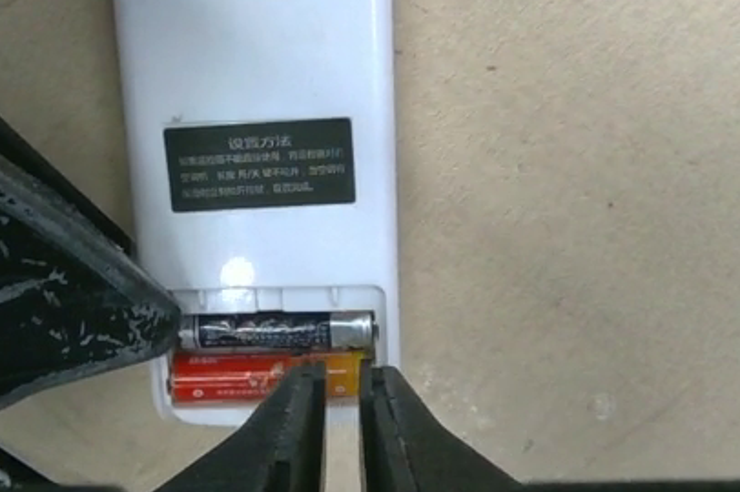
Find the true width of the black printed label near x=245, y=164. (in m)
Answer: My estimate is 0.016 metres.
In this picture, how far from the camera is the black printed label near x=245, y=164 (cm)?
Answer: Around 15.6 centimetres.
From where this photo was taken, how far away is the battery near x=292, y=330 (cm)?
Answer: It's roughly 16.8 centimetres from the lens.
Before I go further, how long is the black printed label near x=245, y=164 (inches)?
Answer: About 1.4 inches.
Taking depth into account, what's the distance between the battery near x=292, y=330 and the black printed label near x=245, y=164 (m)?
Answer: About 0.037 metres apart.
